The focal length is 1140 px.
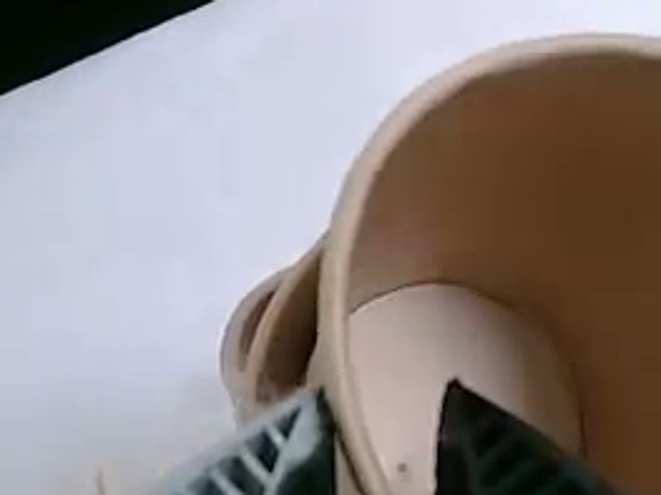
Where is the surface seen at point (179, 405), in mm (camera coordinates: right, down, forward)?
(-48, 50, 366)

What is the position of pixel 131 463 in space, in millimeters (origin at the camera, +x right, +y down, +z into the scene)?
(-62, 67, 362)

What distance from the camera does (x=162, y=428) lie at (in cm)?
36.5

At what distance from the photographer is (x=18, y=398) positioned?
373 mm

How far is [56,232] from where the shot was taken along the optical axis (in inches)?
15.43

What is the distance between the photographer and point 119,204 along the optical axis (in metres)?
0.393

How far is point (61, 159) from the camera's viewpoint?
0.402 m

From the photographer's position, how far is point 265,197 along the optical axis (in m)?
0.387

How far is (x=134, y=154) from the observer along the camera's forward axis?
39.9 centimetres

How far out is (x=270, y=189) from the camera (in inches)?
15.26

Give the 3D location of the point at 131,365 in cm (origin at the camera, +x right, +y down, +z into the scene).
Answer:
(-6.4, 3.8, 37.2)

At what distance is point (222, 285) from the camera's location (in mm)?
378
